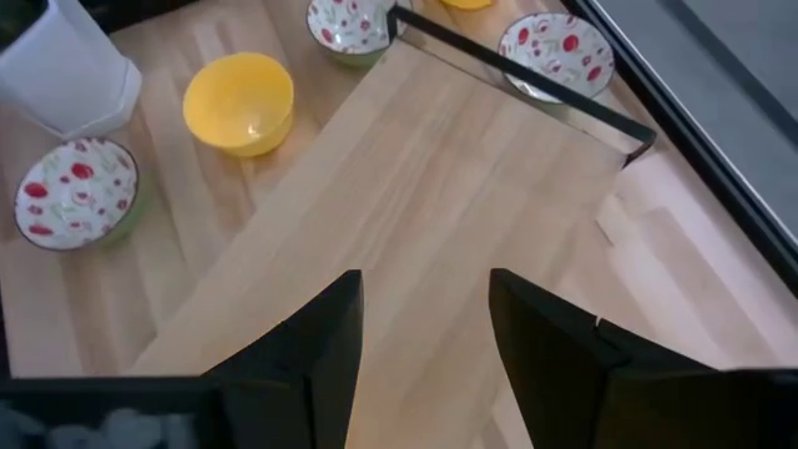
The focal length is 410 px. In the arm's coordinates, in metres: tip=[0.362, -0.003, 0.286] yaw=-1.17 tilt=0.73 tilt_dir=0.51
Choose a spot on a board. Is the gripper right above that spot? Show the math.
Board: pixel (474, 187)
Spot straight below the gripper: (438, 341)
Error right in the image ≈ 0.028 m
Error up in the image ≈ 0.102 m
Image right, in the arm's axes = (cos(yaw), sin(yaw)) = (cos(-1.17), sin(-1.17)) = (0.390, -0.921)
Image up, in the arm's axes = (-sin(yaw), cos(yaw)) = (0.921, 0.390)
Move = error right · image right + error up · image up = 0.028 · (0.390, -0.921) + 0.102 · (0.921, 0.390) = (0.105, 0.014) m
New position = tip + move = (0.362, -0.003) + (0.105, 0.014) = (0.467, 0.011) m
Length of the move = √(0.105² + 0.014²) = 0.106 m
Lined up (within 0.02 m)? 0.106 ≥ 0.02, so no
